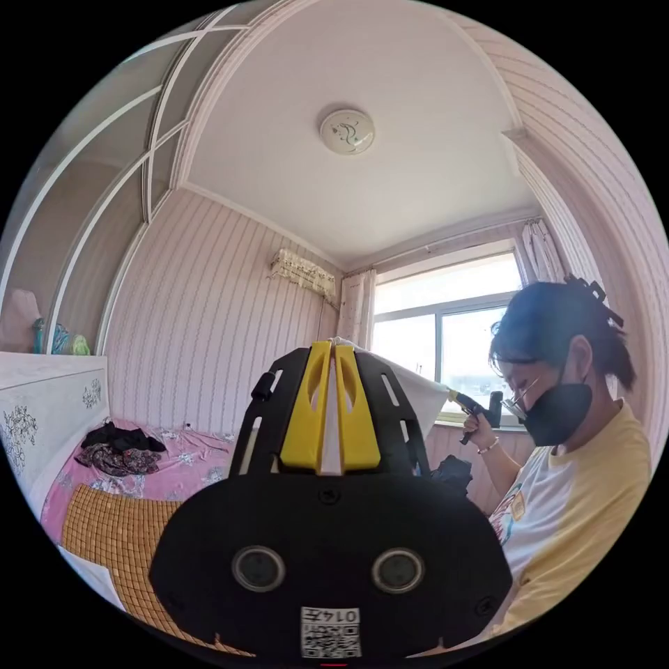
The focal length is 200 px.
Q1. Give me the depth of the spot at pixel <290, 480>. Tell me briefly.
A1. Somewhere near 5 cm.

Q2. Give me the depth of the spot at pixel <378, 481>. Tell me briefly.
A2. Somewhere near 5 cm.

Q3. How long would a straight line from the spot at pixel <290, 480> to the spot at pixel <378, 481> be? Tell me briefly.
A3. Close to 3 cm.

